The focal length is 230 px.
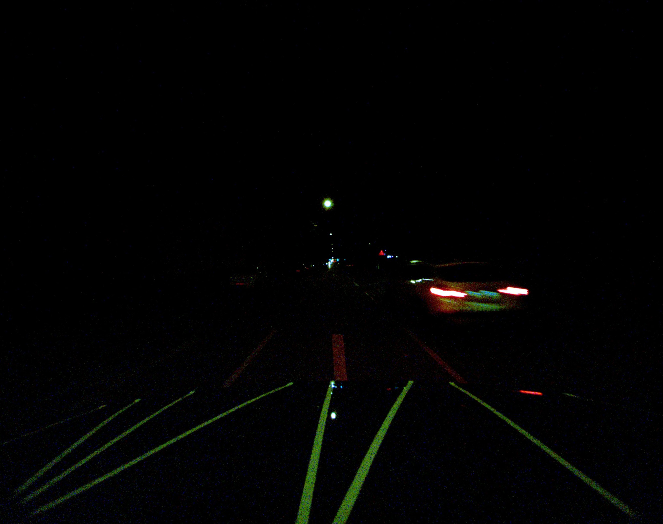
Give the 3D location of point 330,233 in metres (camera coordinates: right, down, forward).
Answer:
(-0.56, -7.30, 54.61)

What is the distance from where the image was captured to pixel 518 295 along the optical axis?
328 centimetres

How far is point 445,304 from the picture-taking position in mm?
3808

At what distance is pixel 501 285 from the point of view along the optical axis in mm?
3628

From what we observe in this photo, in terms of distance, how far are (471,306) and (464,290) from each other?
273mm

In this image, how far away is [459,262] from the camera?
40.6 feet

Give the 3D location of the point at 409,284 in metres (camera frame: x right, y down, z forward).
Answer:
(1.90, 0.50, 5.77)

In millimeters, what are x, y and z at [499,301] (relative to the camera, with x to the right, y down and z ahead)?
(2297, 504, 3205)

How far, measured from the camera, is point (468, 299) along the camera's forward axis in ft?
11.1

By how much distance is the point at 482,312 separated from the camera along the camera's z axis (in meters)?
3.21

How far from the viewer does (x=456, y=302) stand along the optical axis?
3561 mm

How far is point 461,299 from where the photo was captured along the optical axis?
11.4 feet

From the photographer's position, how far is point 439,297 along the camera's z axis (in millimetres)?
4052

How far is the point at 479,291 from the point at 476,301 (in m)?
0.17

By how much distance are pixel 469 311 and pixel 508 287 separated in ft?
2.83
